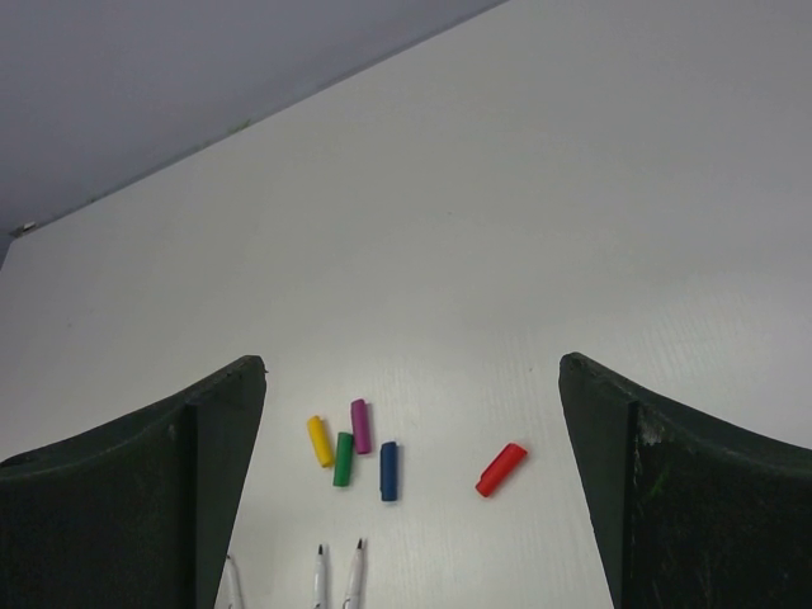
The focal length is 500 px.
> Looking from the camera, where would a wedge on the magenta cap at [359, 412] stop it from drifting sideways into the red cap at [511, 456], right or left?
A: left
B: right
B
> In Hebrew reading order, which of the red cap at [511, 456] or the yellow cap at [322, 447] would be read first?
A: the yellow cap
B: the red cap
B
